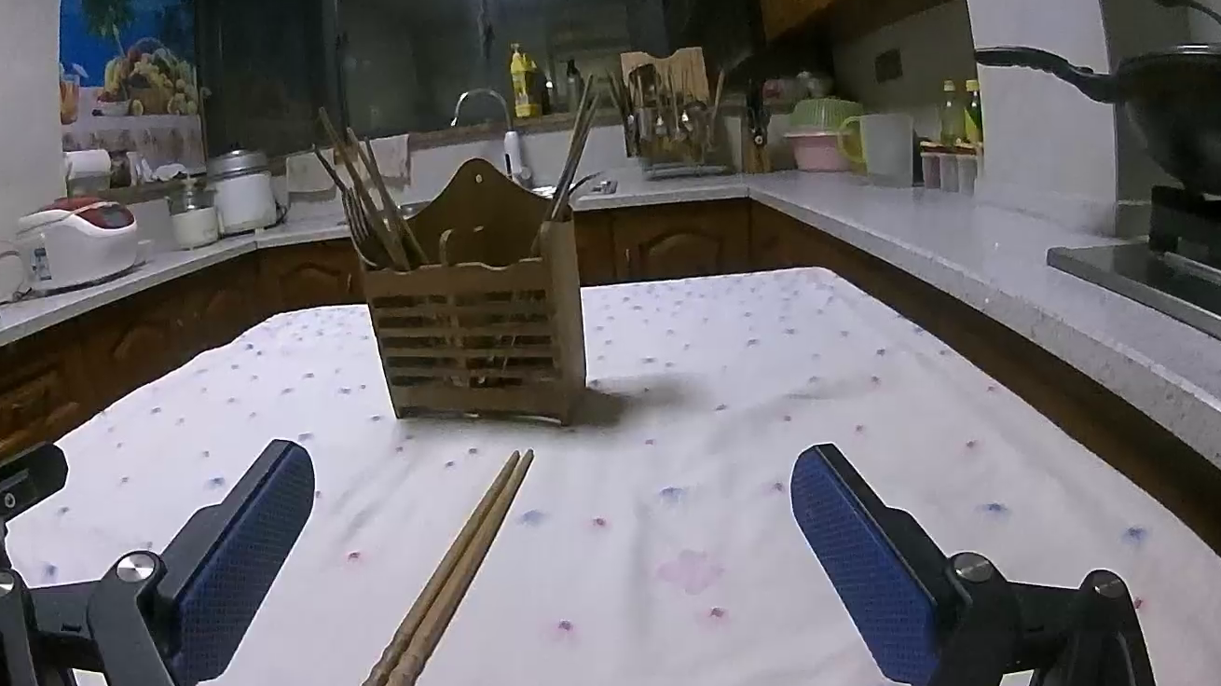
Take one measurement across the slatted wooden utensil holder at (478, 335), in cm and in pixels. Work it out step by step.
Real span: about 19.5 cm
Edge pixels: (470, 416), (471, 159)
Span in pixels = sqrt((471 - 470)^2 + (416 - 159)^2) = 257 px
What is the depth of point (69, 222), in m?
0.98
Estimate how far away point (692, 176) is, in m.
1.80
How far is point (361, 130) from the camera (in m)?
2.21
